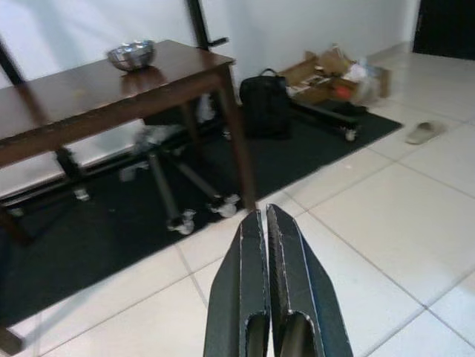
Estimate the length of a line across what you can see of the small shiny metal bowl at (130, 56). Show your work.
True size ~ 13.3 cm
Edge pixels: (110, 62), (154, 50)
Apparent size = sqrt((154 - 110)**2 + (62 - 50)**2) = 46 px
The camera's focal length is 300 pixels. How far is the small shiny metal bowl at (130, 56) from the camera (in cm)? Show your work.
Depth = focal length * true size / apparent size = 300 * 13.3 / 46 = 86.7 cm
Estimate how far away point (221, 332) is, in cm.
6.6
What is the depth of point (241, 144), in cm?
96.0
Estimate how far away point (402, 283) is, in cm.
84.3
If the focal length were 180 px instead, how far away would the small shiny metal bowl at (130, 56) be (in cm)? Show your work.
Depth = focal length * true size / apparent size = 180 * 13.3 / 46 = 52.0 cm
